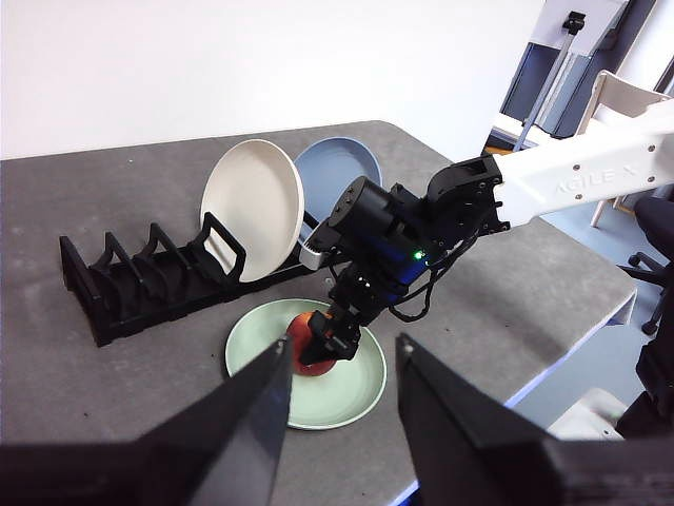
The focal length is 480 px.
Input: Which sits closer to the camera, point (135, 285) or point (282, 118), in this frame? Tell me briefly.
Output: Going with point (135, 285).
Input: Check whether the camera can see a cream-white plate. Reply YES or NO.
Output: YES.
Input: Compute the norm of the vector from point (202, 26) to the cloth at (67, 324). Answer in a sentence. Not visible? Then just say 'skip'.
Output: skip
